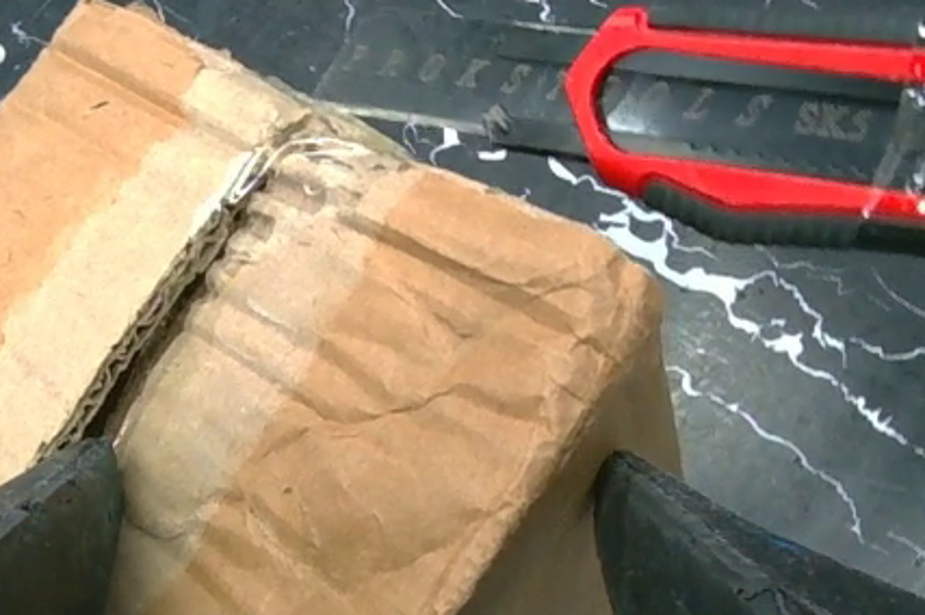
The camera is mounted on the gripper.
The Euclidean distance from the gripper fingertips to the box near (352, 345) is 2.4 cm.
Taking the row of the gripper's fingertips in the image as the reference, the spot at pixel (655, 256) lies above it.
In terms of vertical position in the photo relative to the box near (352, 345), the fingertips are further down.
